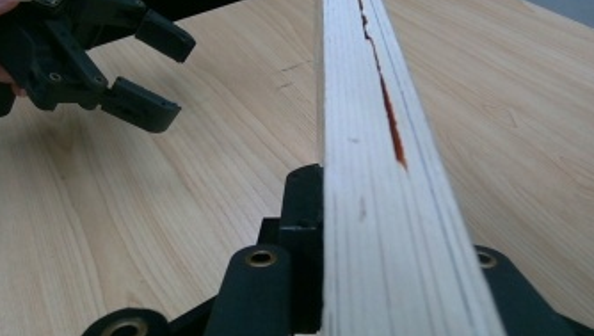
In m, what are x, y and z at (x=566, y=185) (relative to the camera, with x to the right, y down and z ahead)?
(0.178, 0.012, 0.245)

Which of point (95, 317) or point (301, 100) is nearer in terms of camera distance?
point (95, 317)

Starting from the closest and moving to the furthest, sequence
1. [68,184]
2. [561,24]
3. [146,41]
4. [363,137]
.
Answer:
[363,137] < [68,184] < [146,41] < [561,24]

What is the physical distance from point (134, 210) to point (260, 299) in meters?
0.21

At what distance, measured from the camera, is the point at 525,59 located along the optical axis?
0.34m

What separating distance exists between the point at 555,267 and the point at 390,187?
0.19 meters

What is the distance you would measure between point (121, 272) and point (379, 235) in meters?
0.20

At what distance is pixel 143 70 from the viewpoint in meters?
0.36

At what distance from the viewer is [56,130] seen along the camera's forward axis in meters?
0.31

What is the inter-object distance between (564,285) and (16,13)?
0.32 m

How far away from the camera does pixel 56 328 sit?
0.20 metres

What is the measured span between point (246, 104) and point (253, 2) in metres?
0.18

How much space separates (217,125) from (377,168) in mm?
240

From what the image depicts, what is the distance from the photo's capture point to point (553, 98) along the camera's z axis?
0.30m

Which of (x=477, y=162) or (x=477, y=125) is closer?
(x=477, y=162)

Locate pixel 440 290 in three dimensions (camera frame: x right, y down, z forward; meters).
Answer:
(0.023, 0.019, 0.060)

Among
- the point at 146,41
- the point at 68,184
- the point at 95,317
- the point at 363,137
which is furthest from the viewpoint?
the point at 146,41

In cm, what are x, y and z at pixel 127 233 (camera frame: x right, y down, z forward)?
(-10.4, 4.1, 24.1)

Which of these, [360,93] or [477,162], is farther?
[477,162]

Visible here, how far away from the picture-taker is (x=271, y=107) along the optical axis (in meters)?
0.32

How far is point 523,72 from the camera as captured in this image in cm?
33.0

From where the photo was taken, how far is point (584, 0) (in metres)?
1.23

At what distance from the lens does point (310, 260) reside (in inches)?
3.34
